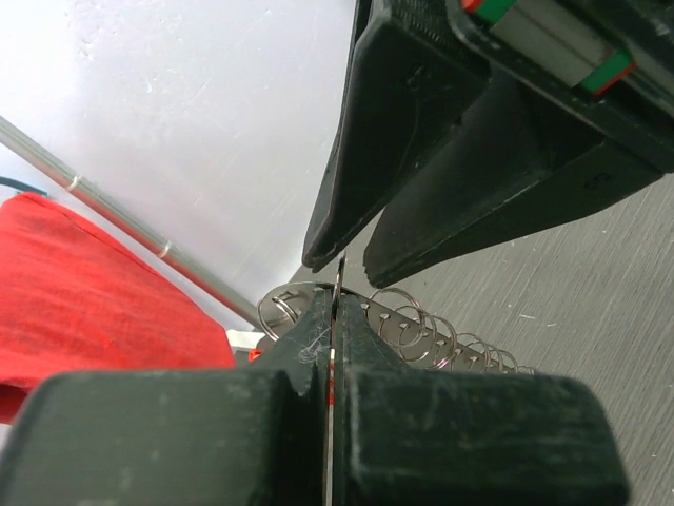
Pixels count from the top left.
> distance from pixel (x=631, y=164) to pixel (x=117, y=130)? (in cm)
66.2 centimeters
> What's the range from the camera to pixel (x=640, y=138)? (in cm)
7.3 centimeters
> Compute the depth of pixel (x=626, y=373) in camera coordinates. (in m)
0.344 meters
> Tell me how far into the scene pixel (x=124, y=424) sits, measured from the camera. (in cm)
3.3 centimeters
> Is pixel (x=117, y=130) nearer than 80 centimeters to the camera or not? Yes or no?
yes
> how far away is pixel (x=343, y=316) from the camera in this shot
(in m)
0.116 meters
